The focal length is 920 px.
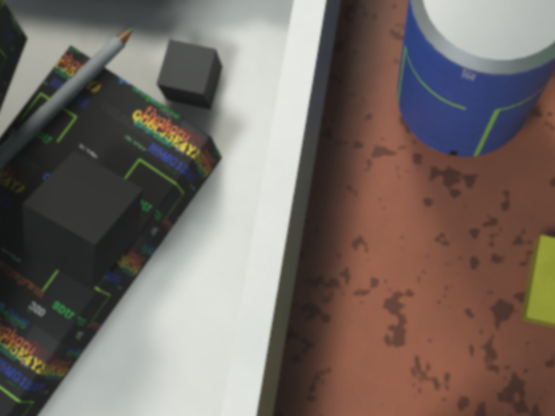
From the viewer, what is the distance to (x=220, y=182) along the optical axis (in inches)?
17.91

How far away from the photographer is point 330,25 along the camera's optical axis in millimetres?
436

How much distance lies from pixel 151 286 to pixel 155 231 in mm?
32

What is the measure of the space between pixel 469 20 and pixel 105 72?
0.18 m

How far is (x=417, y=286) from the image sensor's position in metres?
0.44

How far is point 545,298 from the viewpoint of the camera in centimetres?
41.8

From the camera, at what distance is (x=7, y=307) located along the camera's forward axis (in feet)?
1.35

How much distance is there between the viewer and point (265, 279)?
370mm

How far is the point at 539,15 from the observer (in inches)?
13.19

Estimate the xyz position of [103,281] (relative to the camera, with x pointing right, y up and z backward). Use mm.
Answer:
(-77, -32, -410)

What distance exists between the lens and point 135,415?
1.424ft

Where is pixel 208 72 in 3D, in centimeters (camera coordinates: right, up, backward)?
(-3.3, 6.5, -44.3)
